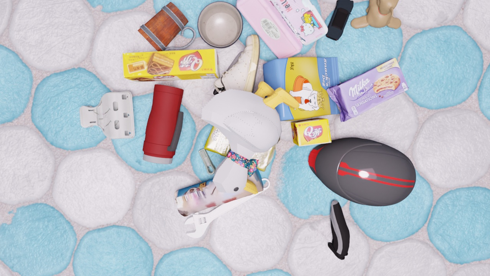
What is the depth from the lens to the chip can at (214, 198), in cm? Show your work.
Opposite edges: (176, 204), (261, 177)
Actual span parallel to the image plane ≈ 23.4 cm
Span in pixels = √((261 − 176)² + (204 − 177)²) = 89 px
Focal length ≈ 350 px
Depth = focal length × actual span ÷ span in pixels = 350 × 23.4 ÷ 89 = 92.0 cm
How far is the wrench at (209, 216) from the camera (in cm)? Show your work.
Opposite edges: (186, 234), (264, 177)
Actual span parallel to the image plane ≈ 26.8 cm
Span in pixels = √((264 − 186)² + (234 − 177)²) = 97 px
Depth = focal length × actual span ÷ span in pixels = 350 × 26.8 ÷ 97 = 96.7 cm
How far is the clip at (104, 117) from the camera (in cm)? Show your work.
Opposite edges: (79, 115), (133, 115)
Actual span parallel to the image plane ≈ 14.6 cm
Span in pixels = 133 − 79 = 54 px
Depth = focal length × actual span ÷ span in pixels = 350 × 14.6 ÷ 54 = 94.6 cm
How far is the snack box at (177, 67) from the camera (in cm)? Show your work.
Opposite edges: (123, 67), (217, 62)
Actual span parallel to the image plane ≈ 24.2 cm
Span in pixels = √((217 − 123)² + (67 − 62)²) = 94 px
Depth = focal length × actual span ÷ span in pixels = 350 × 24.2 ÷ 94 = 90.1 cm
